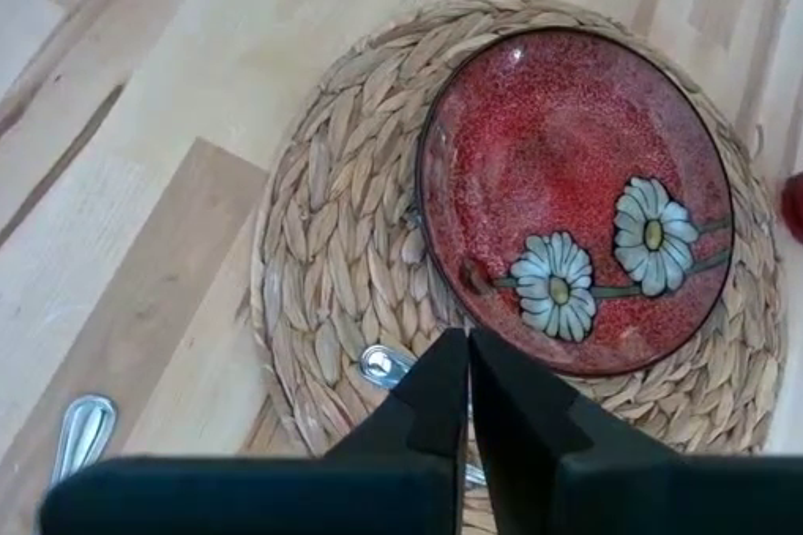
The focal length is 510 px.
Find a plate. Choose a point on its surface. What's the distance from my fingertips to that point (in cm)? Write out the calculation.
Where the fingertips would meet: pixel (473, 356), depth ≈ 10.9 cm
Plate: pixel (576, 202), depth ≈ 31.1 cm
Ahead = object depth − fingertip depth = 31.1 − 10.9 = 20.2 cm
Right of the fingertips ≈ 8.3 cm
Down from the fingertips ≈ -5.9 cm
Straight-line distance = √(ahead² + right² + down²) = √(20.2² + 8.3² + (-5.9)²) = 22.6 cm
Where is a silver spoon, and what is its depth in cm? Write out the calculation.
Pixel: (89, 417)
Edge pixels: (61, 438), (102, 447)
Size in the image = √((102 − 61)² + (447 − 438)²) = 42 px
Real size ≈ 1.9 cm
Distance from the camera = focal length × real size ÷ size in the image = 510 × 1.9 ÷ 42 = 23.1 cm
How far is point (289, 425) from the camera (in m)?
0.261
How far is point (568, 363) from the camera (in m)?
0.287
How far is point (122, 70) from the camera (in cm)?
26.8
